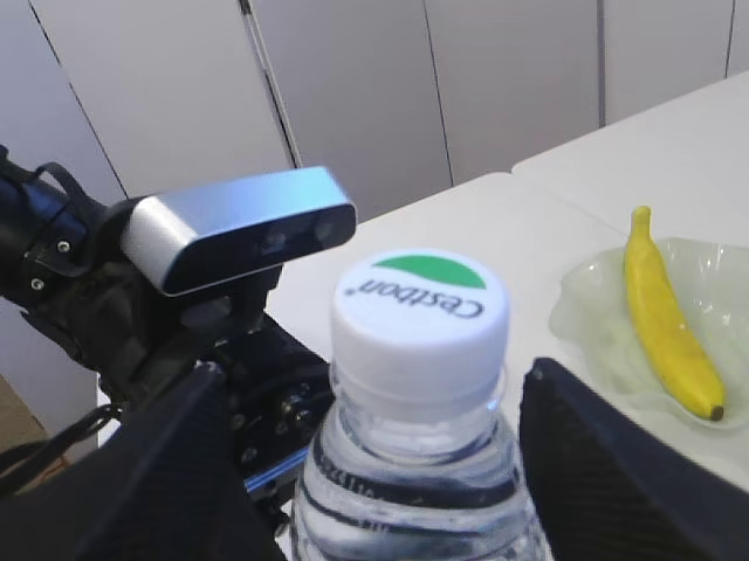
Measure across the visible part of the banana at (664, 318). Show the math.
Real size: about 4.1 cm
Endpoints: (636, 331), (681, 312)
Size in pixels = sqrt((681 - 636)^2 + (331 - 312)^2) = 49 px
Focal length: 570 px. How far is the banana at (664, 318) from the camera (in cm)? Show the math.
Distance from the camera = focal length * real size / size in pixels = 570 * 4.1 / 49 = 47.7 cm
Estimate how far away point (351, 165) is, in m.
1.544
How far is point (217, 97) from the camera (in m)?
1.332
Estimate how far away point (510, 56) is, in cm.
152.9
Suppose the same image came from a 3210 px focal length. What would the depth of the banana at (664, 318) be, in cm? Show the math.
Distance from the camera = focal length * real size / size in pixels = 3210 * 4.1 / 49 = 268.6 cm
